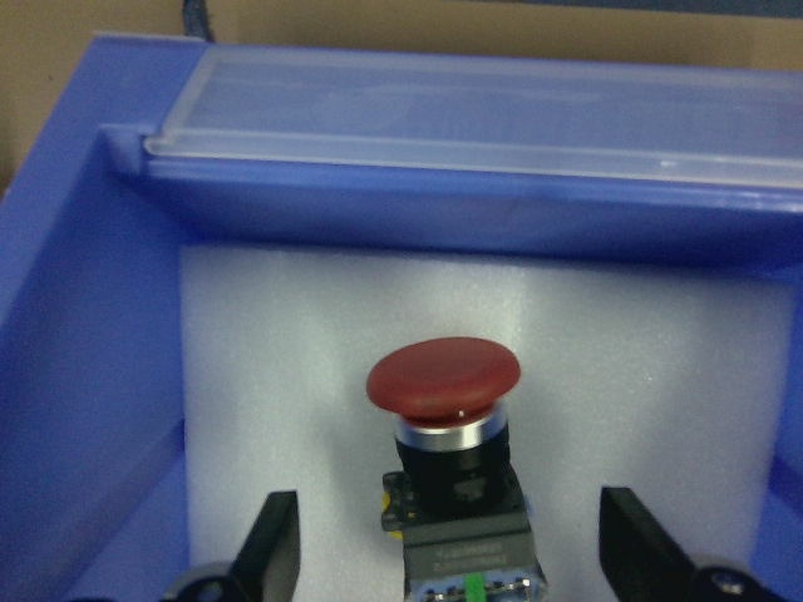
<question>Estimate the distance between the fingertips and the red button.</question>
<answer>Roughly 1.6 inches.</answer>
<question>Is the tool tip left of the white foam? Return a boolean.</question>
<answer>True</answer>
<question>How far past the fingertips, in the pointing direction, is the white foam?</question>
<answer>Roughly 0.5 inches.</answer>
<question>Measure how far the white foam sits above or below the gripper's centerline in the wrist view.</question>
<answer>Up: 1.2 inches.</answer>
